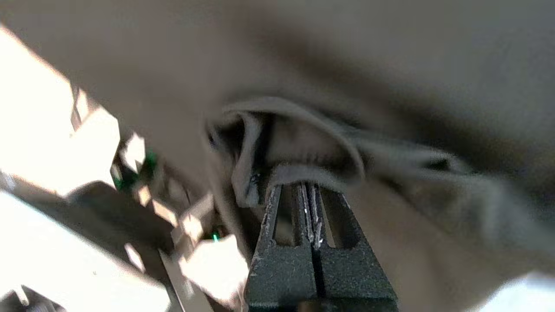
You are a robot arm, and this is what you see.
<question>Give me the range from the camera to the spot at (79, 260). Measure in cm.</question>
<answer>approx. 28.1cm</answer>
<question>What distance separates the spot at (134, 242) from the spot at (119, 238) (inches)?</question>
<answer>approx. 0.7in</answer>
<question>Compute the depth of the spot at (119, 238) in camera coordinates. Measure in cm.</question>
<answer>approx. 32.9cm</answer>
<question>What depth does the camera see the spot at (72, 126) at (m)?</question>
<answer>approx. 0.626m</answer>
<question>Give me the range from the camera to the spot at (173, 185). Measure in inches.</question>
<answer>approx. 26.0in</answer>
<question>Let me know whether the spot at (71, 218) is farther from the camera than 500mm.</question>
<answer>no</answer>
